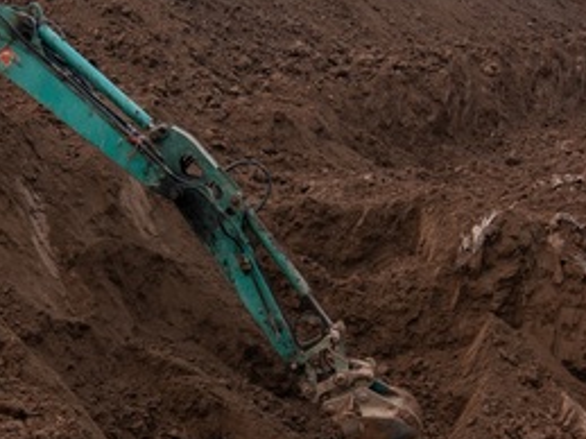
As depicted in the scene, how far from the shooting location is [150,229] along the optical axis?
7.02 meters

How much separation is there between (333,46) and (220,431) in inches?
296

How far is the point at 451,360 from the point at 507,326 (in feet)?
1.66

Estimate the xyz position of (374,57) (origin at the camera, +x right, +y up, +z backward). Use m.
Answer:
(1.06, 2.14, -11.72)

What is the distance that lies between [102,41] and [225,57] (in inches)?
62.3

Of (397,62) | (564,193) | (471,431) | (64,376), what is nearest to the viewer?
(64,376)

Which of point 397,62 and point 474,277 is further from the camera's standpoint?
point 397,62

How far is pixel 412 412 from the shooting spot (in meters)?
5.37

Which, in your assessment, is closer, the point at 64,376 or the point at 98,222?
the point at 64,376

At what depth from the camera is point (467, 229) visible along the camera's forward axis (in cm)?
731

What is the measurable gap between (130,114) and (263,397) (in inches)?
86.6

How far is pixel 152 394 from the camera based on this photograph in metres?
5.40

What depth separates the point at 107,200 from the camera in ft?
22.3

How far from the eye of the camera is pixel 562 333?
277 inches

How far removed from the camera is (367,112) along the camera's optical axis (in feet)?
35.5

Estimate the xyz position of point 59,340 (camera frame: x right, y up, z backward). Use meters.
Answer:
(-1.38, -0.71, -5.13)

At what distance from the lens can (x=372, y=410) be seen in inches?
207

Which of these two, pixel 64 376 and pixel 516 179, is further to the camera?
pixel 516 179

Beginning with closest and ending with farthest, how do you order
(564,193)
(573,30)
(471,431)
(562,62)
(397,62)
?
(471,431) < (564,193) < (397,62) < (562,62) < (573,30)

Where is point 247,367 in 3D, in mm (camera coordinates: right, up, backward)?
(-332, -1067, -6334)

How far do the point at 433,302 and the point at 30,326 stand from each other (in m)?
3.48

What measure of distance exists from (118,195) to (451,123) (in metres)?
6.13

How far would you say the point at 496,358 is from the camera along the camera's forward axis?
6.63 metres
